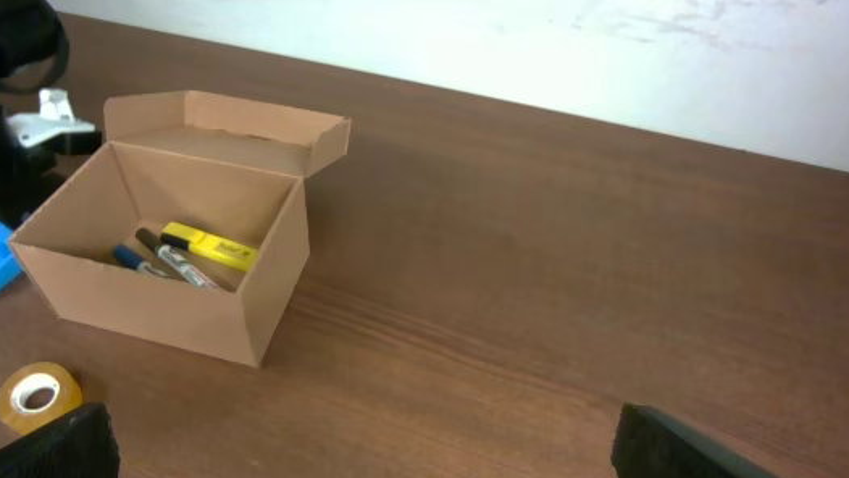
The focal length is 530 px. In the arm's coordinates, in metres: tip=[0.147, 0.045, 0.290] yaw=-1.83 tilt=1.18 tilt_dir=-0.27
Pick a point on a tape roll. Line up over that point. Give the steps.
Tape roll: at (39, 394)
Spot straight below the gripper: below the picture
Gap right in the picture ≈ -0.258 m
Gap up in the picture ≈ 0.150 m
Picture right, in the arm's axes = (cos(yaw), sin(yaw)) = (cos(-1.83), sin(-1.83)) = (-0.256, -0.967)
Picture up, in the arm's axes = (-sin(yaw), cos(yaw)) = (0.967, -0.256)
Move = gap right × picture right + gap up × picture up = -0.258 × (-0.256, -0.967) + 0.150 × (0.967, -0.256) = (0.211, 0.211) m
New position = tip + move = (0.147, 0.045) + (0.211, 0.211) = (0.358, 0.256) m
Distance to move = √(0.211² + 0.211²) = 0.298 m
Lined up already (within 0.02 m)? 0.298 ≥ 0.02, so no
